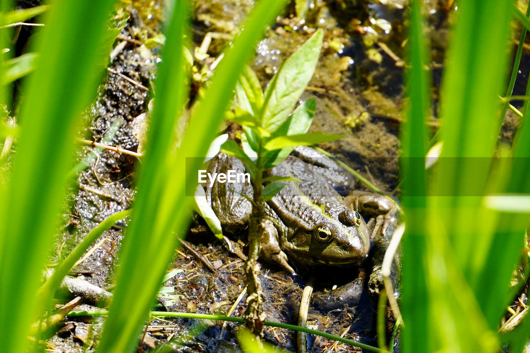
Operator: How wide is the green leaf at pixel 290,83 where the fingers would close on it?
Robot: about 0.013 m
Operator: What is the depth value of the green leaf at pixel 290,83?
Robot: about 0.196 m
Operator: Decide: the plant stem at pixel 251,260 or the green leaf at pixel 290,83, larger in actual size.
Robot: the plant stem
